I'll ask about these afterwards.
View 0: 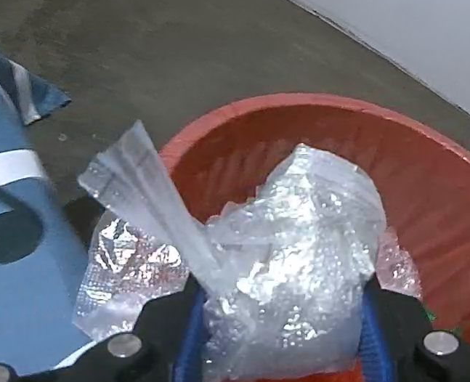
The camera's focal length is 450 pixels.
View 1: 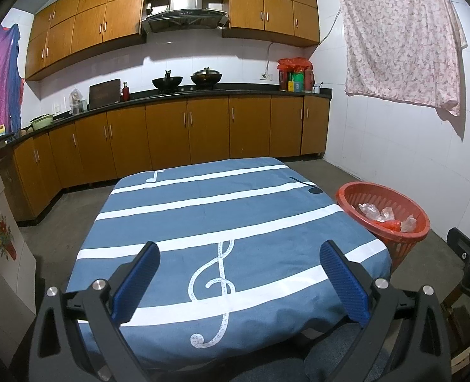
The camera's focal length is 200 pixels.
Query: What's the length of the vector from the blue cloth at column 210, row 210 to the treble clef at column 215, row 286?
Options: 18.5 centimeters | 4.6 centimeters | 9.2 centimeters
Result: 18.5 centimeters
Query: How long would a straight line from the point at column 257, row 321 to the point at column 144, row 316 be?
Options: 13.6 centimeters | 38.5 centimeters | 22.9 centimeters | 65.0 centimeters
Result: 13.6 centimeters
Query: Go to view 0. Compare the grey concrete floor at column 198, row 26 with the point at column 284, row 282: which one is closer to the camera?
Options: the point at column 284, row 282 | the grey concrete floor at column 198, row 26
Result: the point at column 284, row 282
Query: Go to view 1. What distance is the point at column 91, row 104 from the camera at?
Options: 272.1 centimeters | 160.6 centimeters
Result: 160.6 centimeters
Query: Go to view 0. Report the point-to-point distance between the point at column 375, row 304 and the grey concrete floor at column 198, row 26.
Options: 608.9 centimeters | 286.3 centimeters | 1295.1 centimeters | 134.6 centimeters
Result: 134.6 centimeters
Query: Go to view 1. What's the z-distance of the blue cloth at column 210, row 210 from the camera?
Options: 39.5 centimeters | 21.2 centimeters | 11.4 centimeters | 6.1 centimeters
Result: 39.5 centimeters
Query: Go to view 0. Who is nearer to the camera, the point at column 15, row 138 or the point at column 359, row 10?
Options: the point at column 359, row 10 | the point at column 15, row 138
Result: the point at column 15, row 138
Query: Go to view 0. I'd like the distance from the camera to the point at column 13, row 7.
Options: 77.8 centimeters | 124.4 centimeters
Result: 124.4 centimeters
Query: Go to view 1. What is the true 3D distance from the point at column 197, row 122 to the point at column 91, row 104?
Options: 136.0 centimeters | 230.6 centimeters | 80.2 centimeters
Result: 136.0 centimeters
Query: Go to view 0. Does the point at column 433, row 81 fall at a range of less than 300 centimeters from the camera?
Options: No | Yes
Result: Yes
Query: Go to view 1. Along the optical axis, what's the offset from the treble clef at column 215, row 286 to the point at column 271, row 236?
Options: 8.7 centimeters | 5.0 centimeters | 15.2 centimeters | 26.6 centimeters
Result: 8.7 centimeters
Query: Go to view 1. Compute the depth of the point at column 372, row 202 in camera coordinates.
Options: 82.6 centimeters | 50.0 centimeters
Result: 50.0 centimeters
